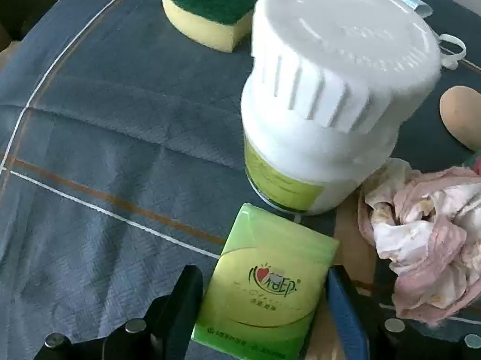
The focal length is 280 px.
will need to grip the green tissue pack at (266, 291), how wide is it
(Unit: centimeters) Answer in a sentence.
Width-wise, the green tissue pack at (266, 291) comes in at 5 centimeters.
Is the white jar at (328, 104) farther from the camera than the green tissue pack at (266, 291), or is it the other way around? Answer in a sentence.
When the white jar at (328, 104) and the green tissue pack at (266, 291) are compared by camera distance, the farther is the green tissue pack.
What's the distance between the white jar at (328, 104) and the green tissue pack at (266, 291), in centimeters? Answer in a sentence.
The green tissue pack at (266, 291) lies at a distance from the white jar at (328, 104) of about 8 centimeters.
